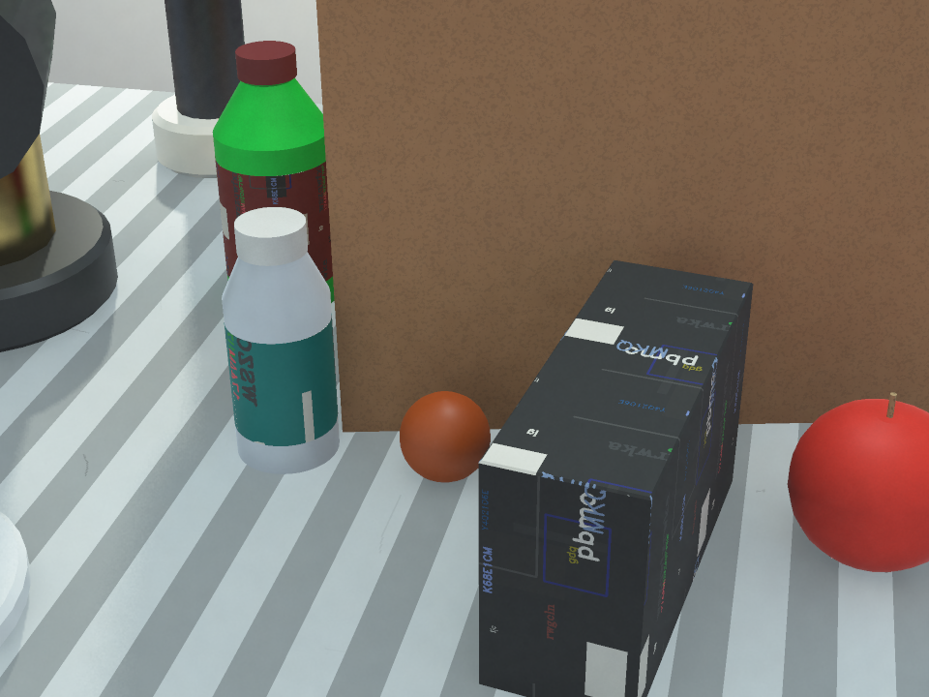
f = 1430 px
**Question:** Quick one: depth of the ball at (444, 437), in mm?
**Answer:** 606 mm

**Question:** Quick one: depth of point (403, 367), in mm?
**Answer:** 649 mm

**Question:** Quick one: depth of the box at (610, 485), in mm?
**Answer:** 459 mm

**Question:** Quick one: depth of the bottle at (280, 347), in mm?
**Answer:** 605 mm

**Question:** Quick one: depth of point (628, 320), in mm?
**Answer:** 552 mm

